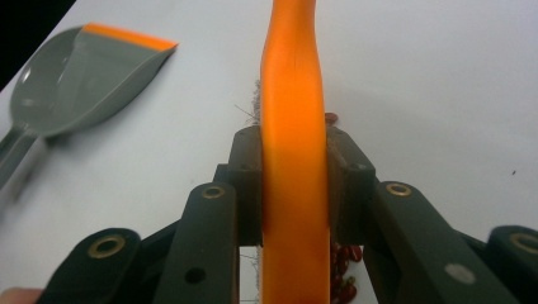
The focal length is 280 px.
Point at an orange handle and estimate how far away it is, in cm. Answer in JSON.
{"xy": [293, 275], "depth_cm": 7.8}
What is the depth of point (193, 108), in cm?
24.5
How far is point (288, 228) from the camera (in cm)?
8.2
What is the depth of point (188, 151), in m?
0.230
